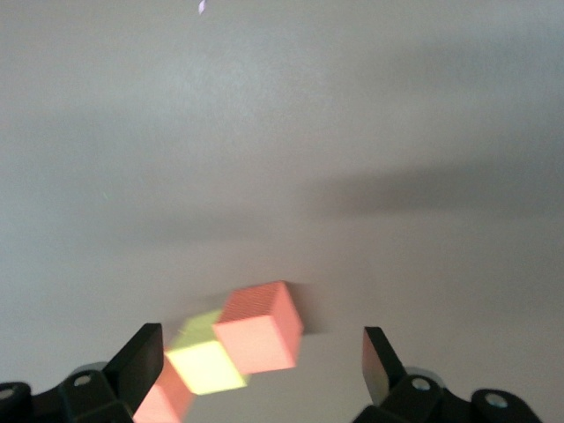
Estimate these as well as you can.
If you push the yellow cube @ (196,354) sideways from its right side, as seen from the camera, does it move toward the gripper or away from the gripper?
away from the gripper
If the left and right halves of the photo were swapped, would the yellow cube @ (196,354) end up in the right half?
yes
